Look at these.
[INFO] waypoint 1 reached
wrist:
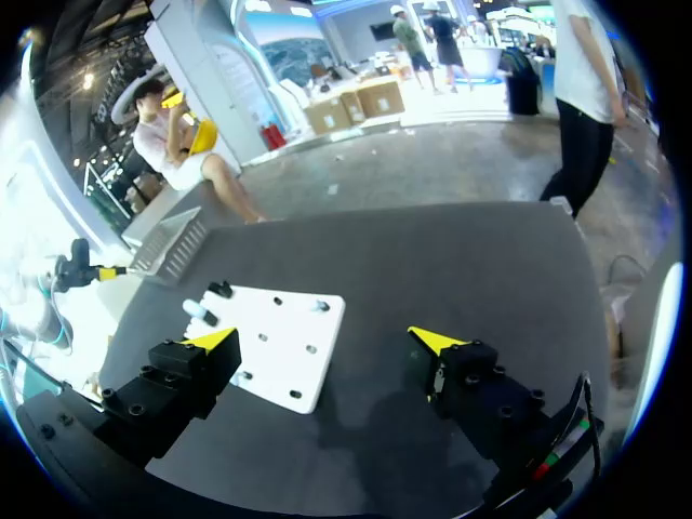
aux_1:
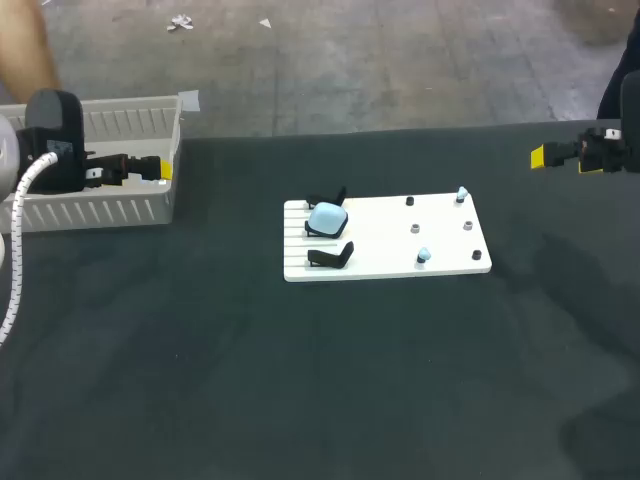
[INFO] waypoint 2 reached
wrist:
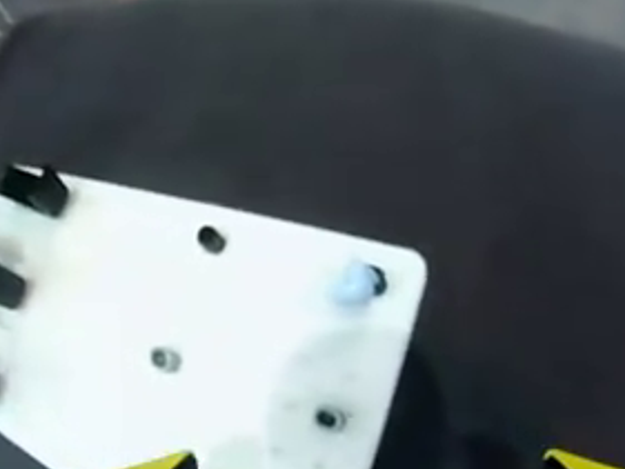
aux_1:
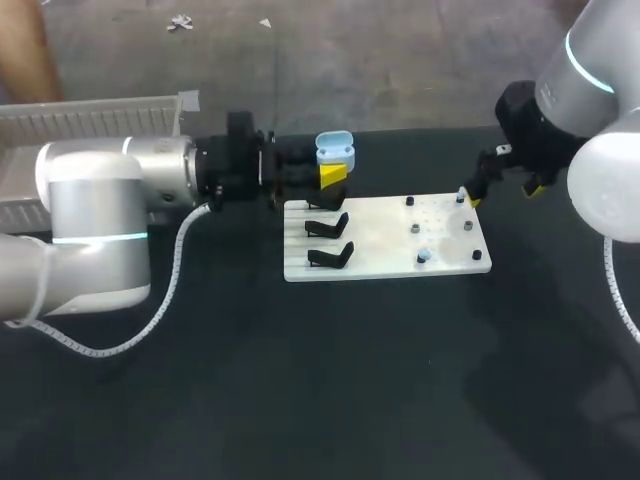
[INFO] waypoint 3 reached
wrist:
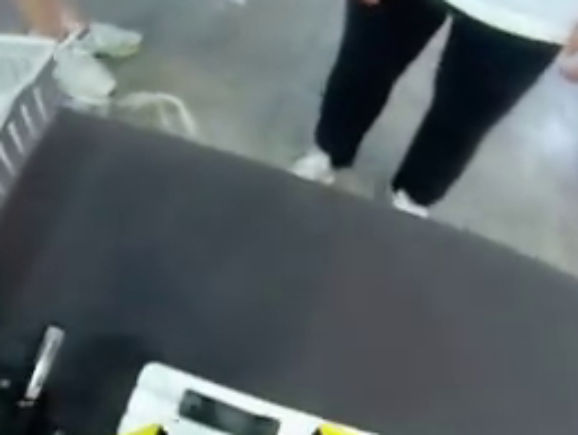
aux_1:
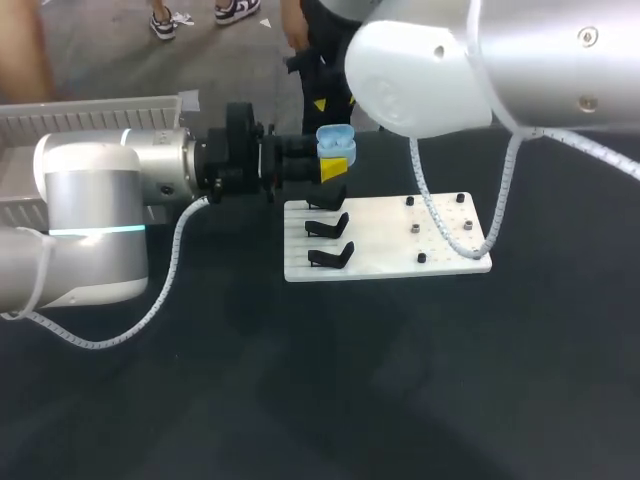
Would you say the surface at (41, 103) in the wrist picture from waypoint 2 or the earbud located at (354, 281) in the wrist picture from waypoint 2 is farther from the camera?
The surface at (41, 103) in the wrist picture from waypoint 2
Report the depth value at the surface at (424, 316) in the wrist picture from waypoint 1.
24.6 centimeters
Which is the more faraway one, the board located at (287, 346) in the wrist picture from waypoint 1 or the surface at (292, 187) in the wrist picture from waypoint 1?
The surface at (292, 187) in the wrist picture from waypoint 1
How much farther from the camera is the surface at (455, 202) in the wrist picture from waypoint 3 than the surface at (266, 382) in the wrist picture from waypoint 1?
99.7 centimeters
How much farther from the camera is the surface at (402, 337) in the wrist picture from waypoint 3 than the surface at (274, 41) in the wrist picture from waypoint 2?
4.8 centimeters
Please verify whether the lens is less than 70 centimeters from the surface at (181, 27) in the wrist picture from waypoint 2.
Yes
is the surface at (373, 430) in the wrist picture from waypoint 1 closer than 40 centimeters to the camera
Yes
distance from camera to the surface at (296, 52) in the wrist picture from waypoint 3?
149.2 centimeters
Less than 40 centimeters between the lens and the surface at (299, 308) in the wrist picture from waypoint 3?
Yes
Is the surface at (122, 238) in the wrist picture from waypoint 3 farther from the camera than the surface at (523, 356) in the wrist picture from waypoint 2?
Yes
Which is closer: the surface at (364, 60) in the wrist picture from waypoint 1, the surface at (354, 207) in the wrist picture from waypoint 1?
The surface at (354, 207) in the wrist picture from waypoint 1
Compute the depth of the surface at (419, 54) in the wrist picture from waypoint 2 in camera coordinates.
26.0 centimeters
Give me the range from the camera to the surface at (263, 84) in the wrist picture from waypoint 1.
273.3 centimeters
